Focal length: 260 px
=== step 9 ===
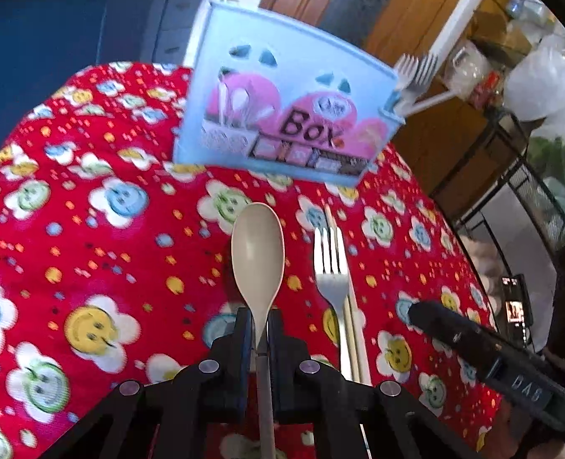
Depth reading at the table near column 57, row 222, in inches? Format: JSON {"value_in": 4.5}
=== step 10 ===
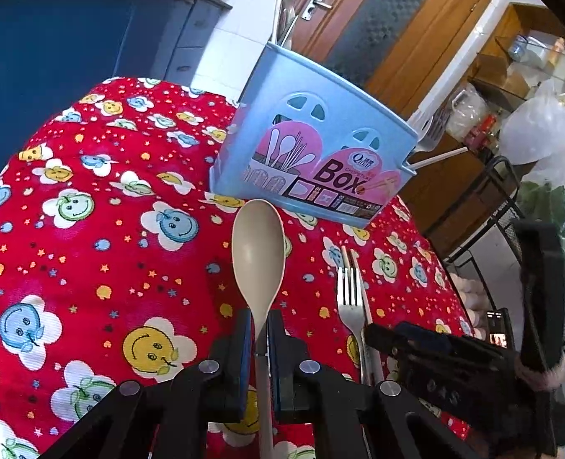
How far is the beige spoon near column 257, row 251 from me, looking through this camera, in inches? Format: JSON {"value_in": 5.3}
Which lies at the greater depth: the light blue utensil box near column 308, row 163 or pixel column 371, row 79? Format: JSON {"value": "pixel column 371, row 79"}
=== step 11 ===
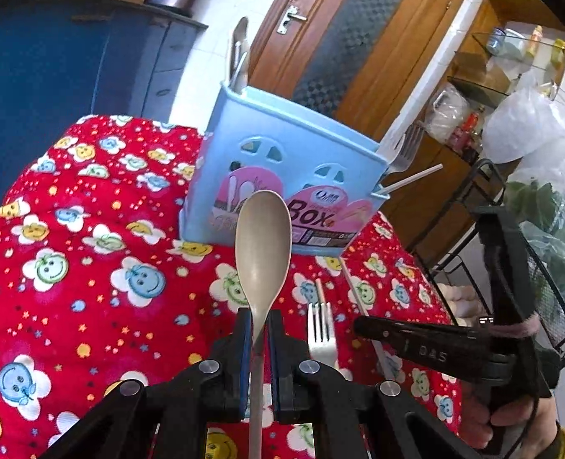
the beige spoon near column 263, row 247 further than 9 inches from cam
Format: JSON {"value": false}
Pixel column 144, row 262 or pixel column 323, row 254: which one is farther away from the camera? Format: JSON {"value": "pixel column 323, row 254"}
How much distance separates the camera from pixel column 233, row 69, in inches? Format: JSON {"value_in": 6.8}
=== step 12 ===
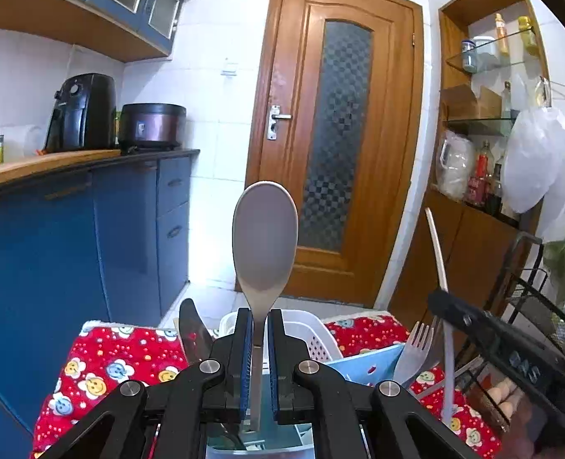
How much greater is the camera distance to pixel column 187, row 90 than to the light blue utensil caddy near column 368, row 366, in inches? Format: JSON {"value_in": 37.7}
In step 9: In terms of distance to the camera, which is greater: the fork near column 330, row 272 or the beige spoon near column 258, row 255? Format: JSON {"value": "fork"}
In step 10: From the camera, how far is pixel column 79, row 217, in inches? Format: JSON {"value_in": 5.1}
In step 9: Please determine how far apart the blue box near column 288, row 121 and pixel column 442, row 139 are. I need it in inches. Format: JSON {"value_in": 39.9}
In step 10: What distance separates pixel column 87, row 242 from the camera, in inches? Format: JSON {"value_in": 4.9}
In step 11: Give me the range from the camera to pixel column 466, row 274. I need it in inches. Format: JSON {"value_in": 23.5}
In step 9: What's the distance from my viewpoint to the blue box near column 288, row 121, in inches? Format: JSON {"value_in": 7.2}
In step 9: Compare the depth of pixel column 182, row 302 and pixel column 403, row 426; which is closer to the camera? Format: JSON {"value": "pixel column 403, row 426"}
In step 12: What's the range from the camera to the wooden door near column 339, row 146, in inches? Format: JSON {"value_in": 49.8}
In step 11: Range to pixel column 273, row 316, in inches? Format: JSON {"value_in": 4.3}
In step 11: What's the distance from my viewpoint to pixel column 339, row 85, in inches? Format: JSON {"value_in": 48.4}
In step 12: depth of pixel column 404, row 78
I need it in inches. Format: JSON {"value_in": 44.3}
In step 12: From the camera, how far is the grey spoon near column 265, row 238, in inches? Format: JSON {"value_in": 4.5}
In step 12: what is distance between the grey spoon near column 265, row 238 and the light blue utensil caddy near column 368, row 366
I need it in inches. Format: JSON {"value_in": 6.7}
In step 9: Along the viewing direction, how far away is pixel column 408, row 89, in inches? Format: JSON {"value_in": 8.4}
